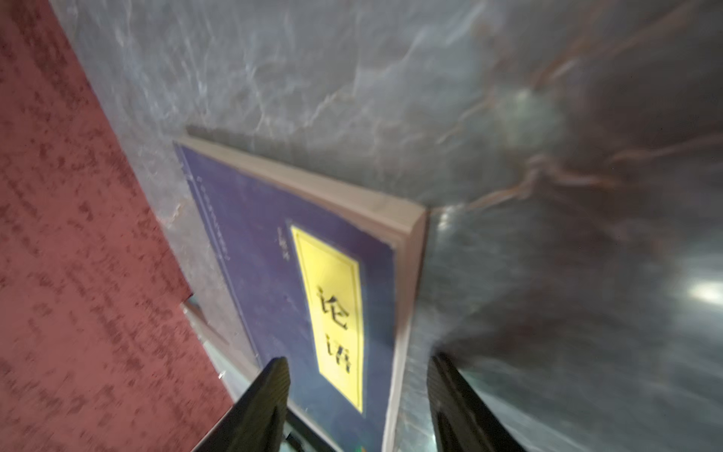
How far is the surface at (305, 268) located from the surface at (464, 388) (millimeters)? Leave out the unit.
64
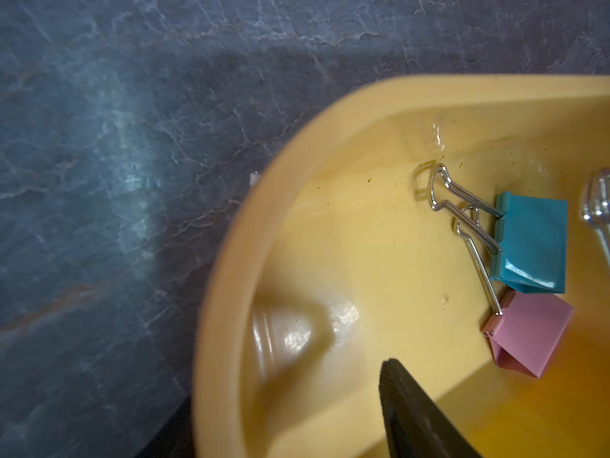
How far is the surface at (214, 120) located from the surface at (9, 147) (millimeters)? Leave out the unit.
57
